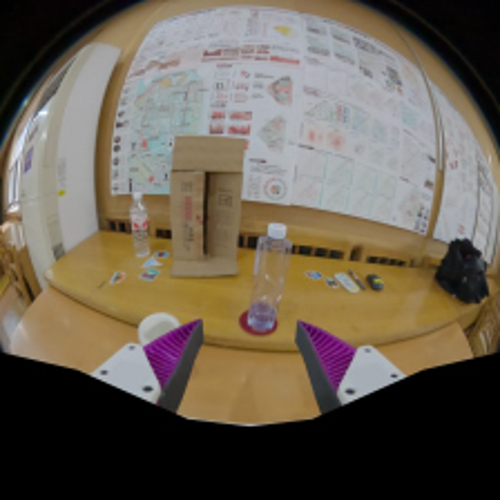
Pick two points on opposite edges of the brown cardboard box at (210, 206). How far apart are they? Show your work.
True span ≈ 21.8 cm
Edges: (171, 205), (240, 208)
Apparent span = √((240 − 171)² + (208 − 205)²) = 69 px
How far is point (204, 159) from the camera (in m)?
0.52
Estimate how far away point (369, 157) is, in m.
0.64
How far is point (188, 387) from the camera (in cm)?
30.0
